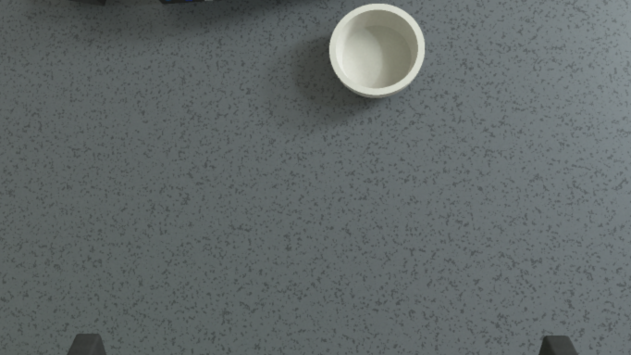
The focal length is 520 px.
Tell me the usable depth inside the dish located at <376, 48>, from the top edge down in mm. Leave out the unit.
19
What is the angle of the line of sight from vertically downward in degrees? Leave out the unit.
7
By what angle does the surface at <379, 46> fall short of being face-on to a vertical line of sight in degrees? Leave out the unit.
0
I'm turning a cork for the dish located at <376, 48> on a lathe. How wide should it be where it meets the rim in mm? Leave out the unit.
49
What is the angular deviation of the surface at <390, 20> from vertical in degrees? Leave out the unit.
9
